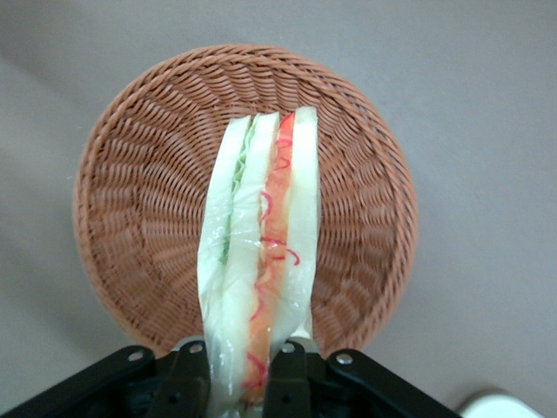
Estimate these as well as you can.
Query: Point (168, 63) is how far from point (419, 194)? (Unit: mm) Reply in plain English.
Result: A straight line from point (419, 194) to point (168, 63) would be 246 millimetres long.
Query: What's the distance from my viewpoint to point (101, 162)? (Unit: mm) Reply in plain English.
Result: From the lens, point (101, 162) is about 293 millimetres away.
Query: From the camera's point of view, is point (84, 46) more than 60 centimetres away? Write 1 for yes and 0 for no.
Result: 0
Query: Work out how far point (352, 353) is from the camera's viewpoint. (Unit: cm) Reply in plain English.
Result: Along the camera's viewing axis, point (352, 353) is 11.1 centimetres out.
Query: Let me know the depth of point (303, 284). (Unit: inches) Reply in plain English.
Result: Point (303, 284) is at a depth of 5.1 inches.
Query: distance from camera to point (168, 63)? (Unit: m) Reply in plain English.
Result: The range from the camera to point (168, 63) is 0.263 metres.
